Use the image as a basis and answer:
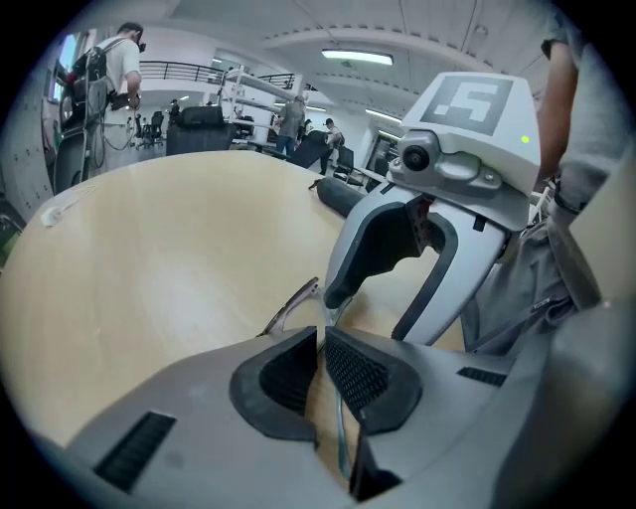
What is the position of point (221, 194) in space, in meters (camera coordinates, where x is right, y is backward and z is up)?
(-0.198, -0.256, 0.117)

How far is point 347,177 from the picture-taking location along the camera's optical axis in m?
2.662

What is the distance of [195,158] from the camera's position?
1.321 feet

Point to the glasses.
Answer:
[291,306]

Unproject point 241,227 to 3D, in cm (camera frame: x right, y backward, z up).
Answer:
(-11.5, -20.2, 3.8)

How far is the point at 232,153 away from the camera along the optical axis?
0.570 metres

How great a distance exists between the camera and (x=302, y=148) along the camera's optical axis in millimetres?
1400

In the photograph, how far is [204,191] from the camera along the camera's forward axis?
0.248 m

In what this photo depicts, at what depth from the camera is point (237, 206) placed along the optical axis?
0.240m

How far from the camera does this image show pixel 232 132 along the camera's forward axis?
2.759ft

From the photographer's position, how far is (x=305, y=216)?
283mm
